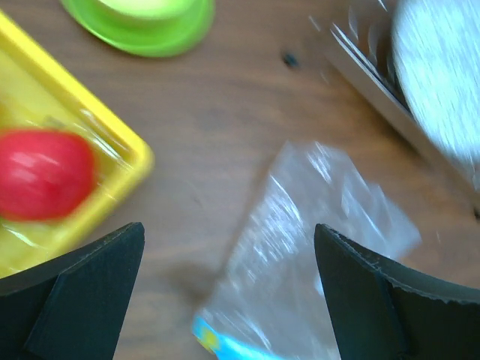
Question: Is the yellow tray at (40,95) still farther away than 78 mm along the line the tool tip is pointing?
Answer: Yes

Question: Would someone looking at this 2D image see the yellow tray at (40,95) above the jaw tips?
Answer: Yes

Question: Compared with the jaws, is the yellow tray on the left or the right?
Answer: left

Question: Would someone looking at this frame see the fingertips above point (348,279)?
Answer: Yes

